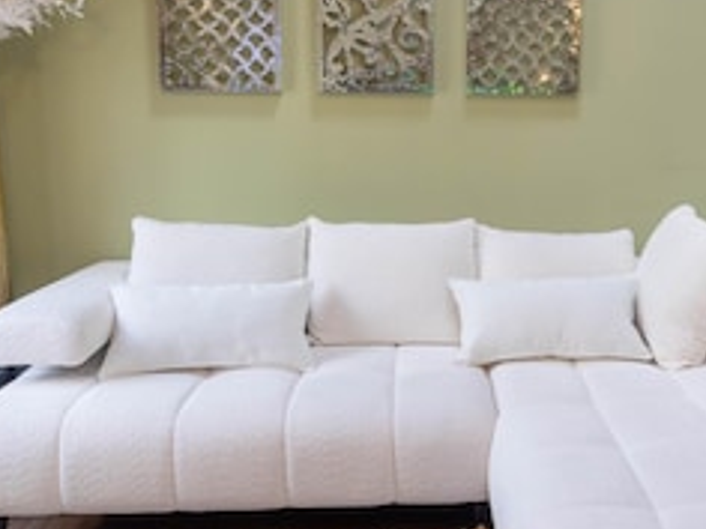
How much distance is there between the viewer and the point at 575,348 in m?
2.51

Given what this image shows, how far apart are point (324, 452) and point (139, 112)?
1599mm

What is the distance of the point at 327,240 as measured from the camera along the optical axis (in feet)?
9.62

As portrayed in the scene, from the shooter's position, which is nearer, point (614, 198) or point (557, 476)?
point (557, 476)

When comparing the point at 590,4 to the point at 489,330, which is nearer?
the point at 489,330

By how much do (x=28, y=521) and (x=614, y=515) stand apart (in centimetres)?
187

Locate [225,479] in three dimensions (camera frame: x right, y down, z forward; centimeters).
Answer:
(-31, 55, 230)

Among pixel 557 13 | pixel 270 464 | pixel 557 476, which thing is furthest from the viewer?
pixel 557 13

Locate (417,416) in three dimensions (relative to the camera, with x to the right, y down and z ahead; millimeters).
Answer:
(188, 402, 2264)

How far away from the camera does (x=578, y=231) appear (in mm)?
3206

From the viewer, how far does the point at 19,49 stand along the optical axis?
3.23 meters

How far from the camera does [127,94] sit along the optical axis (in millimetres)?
3227

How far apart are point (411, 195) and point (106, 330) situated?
1210 millimetres

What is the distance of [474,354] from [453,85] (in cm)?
111

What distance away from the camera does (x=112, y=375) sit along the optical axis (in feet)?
8.42

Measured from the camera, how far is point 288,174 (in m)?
3.24

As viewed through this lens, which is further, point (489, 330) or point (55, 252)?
point (55, 252)

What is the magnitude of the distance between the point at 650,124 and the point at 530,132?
48 centimetres

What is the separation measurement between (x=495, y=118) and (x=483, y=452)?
1.41 metres

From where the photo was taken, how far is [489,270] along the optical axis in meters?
2.84

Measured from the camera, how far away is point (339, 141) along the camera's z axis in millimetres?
3199

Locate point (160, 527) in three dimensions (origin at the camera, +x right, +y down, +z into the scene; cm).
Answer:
(-53, 75, 260)

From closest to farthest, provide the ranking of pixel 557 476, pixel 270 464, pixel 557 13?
pixel 557 476
pixel 270 464
pixel 557 13
